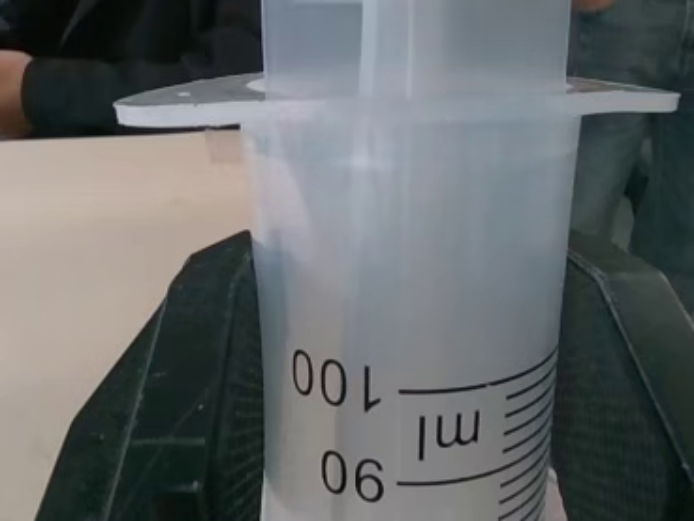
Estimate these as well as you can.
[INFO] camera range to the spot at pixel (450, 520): 8.3 cm
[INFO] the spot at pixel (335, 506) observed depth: 8.5 cm
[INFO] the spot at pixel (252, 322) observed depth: 8.6 cm
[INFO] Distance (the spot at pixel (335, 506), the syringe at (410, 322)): 2.4 cm
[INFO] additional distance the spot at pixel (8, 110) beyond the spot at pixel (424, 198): 66.9 cm
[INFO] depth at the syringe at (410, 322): 7.7 cm
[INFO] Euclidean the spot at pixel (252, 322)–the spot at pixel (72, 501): 3.0 cm
